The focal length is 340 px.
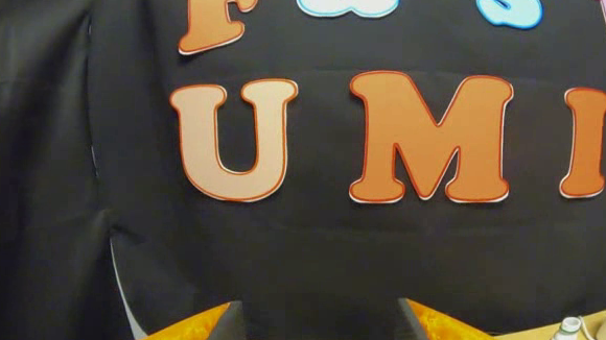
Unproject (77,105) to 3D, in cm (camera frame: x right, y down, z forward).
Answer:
(-67.0, -21.5, 81.2)

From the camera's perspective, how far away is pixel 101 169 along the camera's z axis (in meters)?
0.899

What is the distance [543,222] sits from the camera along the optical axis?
622 mm

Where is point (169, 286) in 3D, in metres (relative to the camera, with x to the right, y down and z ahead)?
(-0.403, 0.395, 0.891)

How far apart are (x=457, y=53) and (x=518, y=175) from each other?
0.337m

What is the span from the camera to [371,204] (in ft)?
2.317

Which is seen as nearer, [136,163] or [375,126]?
[375,126]

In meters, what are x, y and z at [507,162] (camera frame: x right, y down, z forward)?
(0.448, -0.020, 0.635)

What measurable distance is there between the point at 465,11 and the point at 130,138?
37.15 inches

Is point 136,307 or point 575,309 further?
point 136,307

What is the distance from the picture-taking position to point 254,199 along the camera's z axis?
2.516ft

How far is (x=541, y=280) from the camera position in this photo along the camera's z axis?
628 mm

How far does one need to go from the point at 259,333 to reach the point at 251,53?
0.829 m

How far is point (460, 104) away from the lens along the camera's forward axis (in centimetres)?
63.9

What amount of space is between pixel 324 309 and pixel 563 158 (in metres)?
0.713

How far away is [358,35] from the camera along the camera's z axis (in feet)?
2.209

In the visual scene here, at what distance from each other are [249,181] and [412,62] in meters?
0.475

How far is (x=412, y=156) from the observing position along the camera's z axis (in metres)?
0.672

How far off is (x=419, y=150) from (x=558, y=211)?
15.32 inches

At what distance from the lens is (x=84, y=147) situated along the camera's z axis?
843 mm
